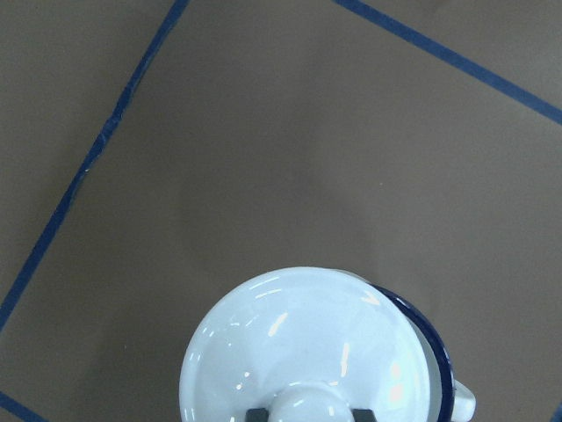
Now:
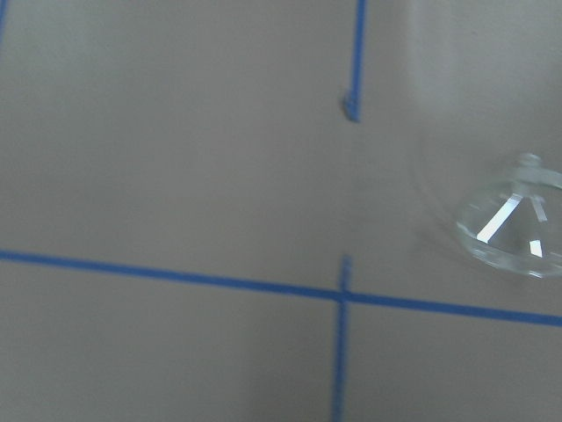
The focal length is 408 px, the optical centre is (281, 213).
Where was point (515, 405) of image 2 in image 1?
[385, 147]
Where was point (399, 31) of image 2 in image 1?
out of view
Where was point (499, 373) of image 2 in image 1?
[384, 104]
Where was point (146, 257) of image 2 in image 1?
out of view
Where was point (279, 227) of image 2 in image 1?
out of view
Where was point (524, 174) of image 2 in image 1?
out of view
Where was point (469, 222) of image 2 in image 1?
out of view
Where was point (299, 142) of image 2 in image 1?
out of view
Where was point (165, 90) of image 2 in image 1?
out of view
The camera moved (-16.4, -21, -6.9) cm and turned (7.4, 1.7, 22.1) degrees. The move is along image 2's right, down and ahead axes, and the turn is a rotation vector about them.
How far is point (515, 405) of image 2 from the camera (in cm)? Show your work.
Same point in image 1: (385, 147)
Lens distortion: small
Without the rotation = (385, 147) rotated by (-7.4, -1.7, -22.1) degrees = (349, 168)
Shift in y = 168 − 405 = -237 px
Pixels from centre = 168 − 213 = -45 px
Depth = (focal length × move down − pixels from centre × move ahead) / shift = (408 × (-21) − (-45) × (-6.9)) / (-237) = (-8568 − 310.5) / (-237) = -8878.5 / (-237) = 37.5 cm
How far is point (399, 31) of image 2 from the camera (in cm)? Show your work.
Same point in image 1: out of view, so can't triangulate
Depth by eye ≈ 42.4 cm
